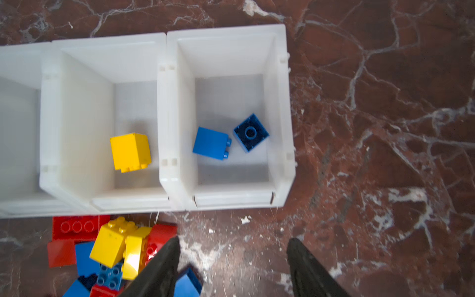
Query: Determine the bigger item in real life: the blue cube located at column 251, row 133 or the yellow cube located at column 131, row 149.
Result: The yellow cube.
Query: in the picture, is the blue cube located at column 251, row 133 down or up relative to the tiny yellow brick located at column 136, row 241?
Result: Up.
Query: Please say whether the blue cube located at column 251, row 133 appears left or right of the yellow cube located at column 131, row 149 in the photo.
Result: Right.
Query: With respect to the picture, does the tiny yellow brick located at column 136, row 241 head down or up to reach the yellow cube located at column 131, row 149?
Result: Up.
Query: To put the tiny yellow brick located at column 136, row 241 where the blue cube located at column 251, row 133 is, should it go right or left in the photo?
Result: Right.
